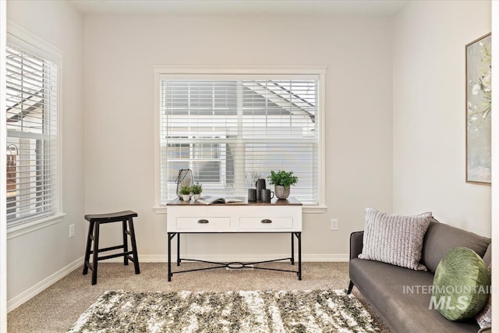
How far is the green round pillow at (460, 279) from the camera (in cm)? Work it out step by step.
Opposite edges: (460, 247), (460, 320)
True size ≈ 34.1 cm
Size in the image = 320 - 247 = 73 px
Focal length ≈ 330 px
Depth = focal length × true size / size in the image = 330 × 34.1 / 73 = 154.2 cm
